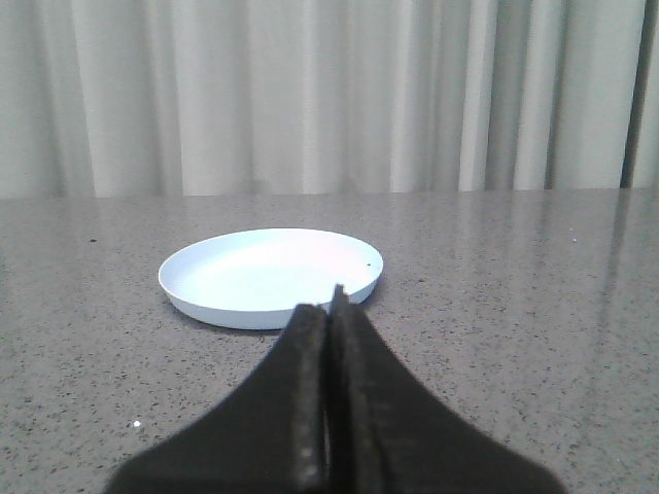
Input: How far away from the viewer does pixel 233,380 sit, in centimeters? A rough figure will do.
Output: About 30 centimeters
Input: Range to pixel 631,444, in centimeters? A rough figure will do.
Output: About 24 centimeters
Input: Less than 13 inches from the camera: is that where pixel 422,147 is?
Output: No
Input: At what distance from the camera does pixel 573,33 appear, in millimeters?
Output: About 737 millimeters
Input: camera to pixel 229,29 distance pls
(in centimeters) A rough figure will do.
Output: About 70 centimeters
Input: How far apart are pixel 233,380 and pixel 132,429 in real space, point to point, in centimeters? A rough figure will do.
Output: About 6 centimeters
